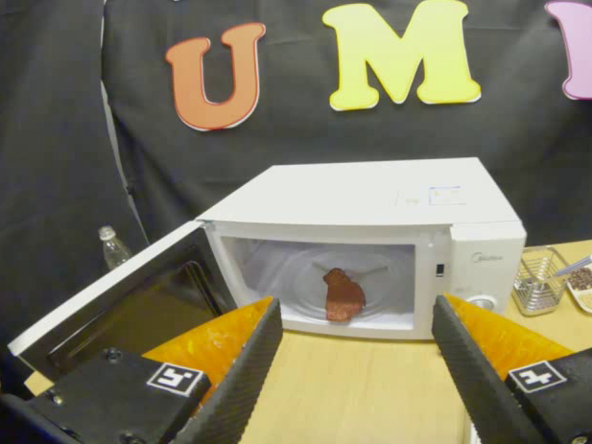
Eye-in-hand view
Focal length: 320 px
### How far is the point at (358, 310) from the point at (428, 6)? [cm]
77.7cm

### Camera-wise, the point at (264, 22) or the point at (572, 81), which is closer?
the point at (572, 81)

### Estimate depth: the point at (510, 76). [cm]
50.7cm

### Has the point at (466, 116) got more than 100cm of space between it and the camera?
no

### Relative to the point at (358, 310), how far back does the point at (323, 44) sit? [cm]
15.2cm

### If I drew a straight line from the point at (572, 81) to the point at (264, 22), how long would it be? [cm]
81.2cm

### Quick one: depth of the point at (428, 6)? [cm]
51.1cm

